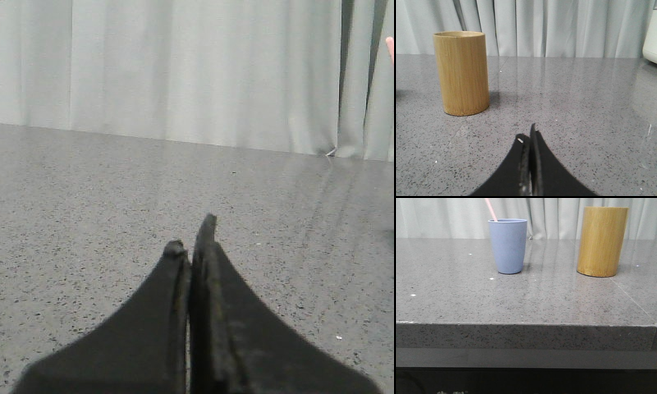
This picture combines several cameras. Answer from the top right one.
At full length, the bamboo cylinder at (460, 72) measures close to fifteen centimetres.
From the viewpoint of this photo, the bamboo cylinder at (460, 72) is thirty-one centimetres away.
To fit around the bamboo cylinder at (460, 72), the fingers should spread eight centimetres.
